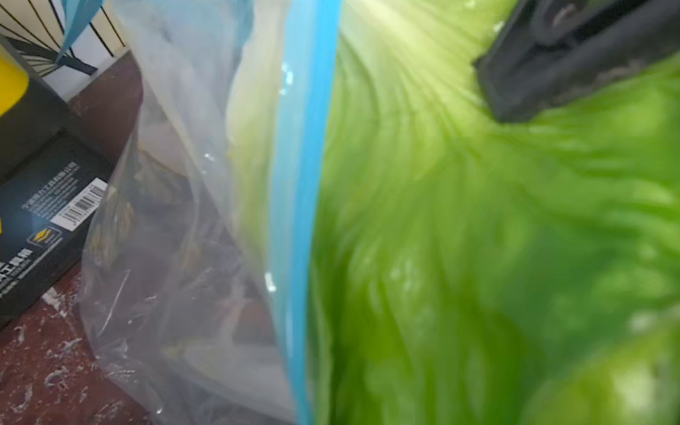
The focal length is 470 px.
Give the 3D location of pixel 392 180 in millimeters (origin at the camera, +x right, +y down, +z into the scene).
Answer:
(10, -6, 87)

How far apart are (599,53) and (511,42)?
0.021 metres

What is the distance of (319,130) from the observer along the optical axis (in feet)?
0.322

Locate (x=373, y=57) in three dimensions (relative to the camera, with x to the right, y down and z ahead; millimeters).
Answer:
(8, -31, 100)

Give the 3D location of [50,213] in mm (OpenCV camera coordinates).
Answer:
(-200, -1, 402)

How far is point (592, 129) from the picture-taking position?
0.211ft

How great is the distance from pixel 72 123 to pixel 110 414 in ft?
0.628

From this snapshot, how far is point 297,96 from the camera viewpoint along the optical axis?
0.342ft

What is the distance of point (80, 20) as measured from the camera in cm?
55.0

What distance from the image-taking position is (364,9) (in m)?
0.105

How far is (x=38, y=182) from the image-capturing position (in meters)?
0.384

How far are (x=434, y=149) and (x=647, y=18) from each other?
4.1cm

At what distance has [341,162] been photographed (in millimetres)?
95

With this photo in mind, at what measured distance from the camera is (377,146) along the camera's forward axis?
0.300 ft

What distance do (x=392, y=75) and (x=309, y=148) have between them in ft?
0.072

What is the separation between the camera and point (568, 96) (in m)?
0.067

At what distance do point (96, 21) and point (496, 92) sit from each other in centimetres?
57.5
